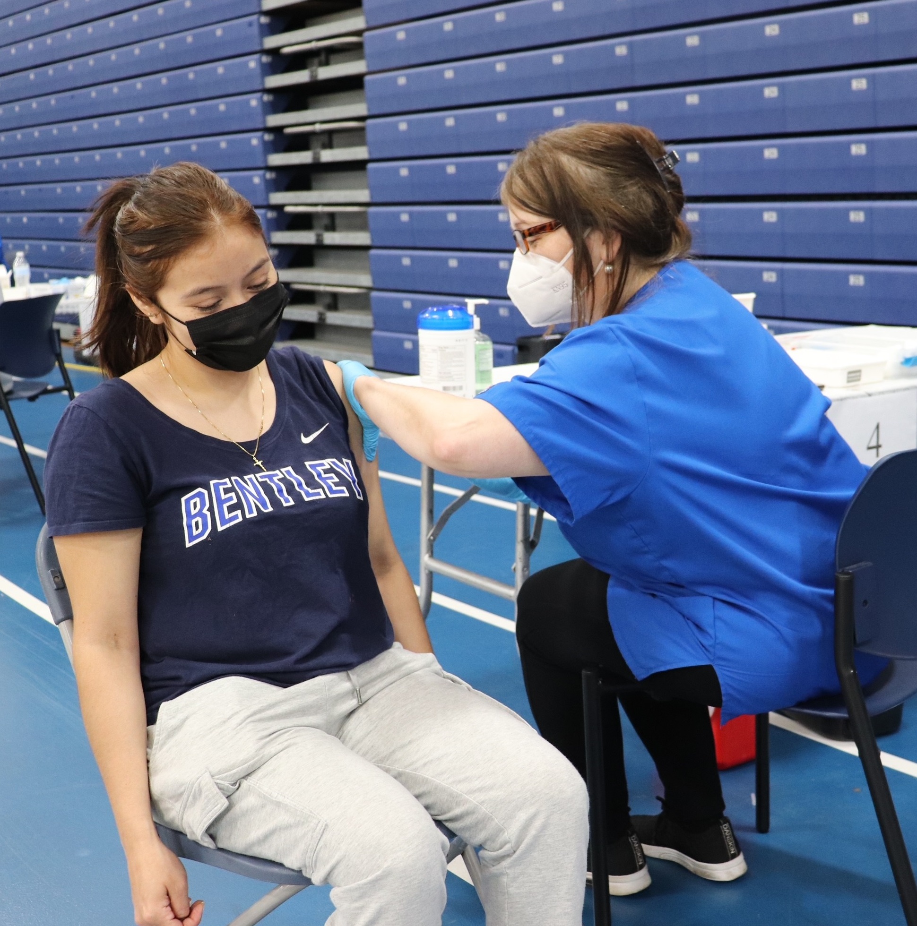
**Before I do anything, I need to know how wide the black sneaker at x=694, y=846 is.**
The span of the black sneaker at x=694, y=846 from edge to edge is 0.08 m.

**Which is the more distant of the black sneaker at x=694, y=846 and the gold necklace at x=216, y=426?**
Of the black sneaker at x=694, y=846 and the gold necklace at x=216, y=426, the one farther from the camera is the black sneaker.

